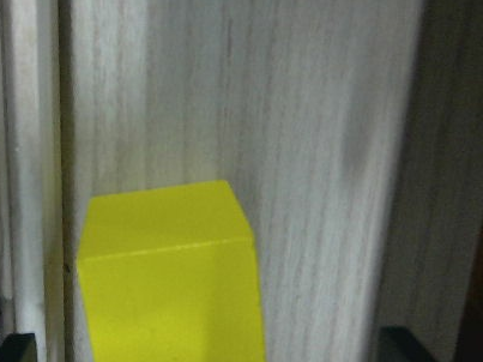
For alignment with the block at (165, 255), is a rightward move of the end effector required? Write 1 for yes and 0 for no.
0
